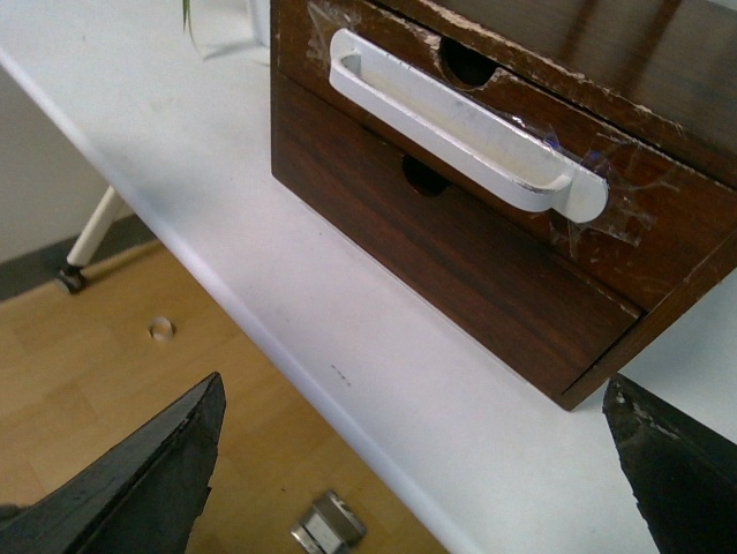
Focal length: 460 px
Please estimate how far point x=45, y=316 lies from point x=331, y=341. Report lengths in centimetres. 117.8cm
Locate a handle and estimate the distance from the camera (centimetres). x=460, y=127, 27.2cm
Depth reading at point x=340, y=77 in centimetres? 28.5cm
